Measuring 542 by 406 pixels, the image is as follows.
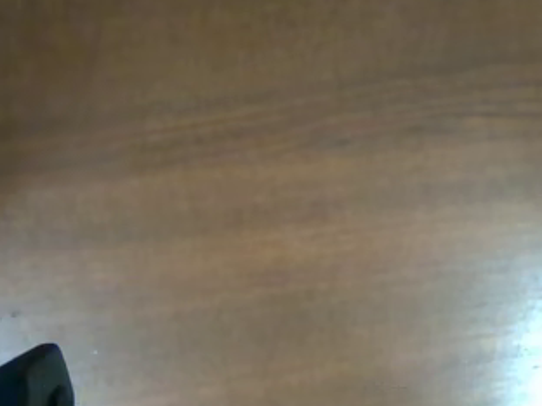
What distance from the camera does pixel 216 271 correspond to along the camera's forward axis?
15.83 inches

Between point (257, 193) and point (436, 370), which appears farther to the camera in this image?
point (436, 370)

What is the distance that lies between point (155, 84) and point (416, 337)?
256 mm

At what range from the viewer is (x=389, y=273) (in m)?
0.401

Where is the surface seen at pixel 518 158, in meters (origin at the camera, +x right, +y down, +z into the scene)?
(0.177, -0.031, 0.383)

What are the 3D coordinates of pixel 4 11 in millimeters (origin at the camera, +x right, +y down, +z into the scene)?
(-163, -120, 369)

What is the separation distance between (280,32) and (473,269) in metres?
0.217

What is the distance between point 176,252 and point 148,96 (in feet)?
0.348

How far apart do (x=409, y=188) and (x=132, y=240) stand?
192 mm

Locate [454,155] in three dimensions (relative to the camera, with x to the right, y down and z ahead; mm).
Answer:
(129, -33, 383)

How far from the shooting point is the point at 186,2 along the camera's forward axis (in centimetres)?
36.6

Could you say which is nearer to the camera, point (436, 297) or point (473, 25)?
point (473, 25)

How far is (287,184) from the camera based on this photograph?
38.9 cm

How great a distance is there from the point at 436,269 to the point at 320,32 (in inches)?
7.37

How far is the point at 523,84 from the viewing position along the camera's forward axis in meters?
0.372

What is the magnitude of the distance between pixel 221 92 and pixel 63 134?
104 millimetres

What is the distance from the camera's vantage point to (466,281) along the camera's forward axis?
402mm

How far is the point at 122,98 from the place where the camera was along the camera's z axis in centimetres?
37.9

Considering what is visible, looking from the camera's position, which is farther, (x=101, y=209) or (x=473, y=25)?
(x=101, y=209)

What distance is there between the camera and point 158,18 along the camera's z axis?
368mm

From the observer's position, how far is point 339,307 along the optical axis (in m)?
0.407
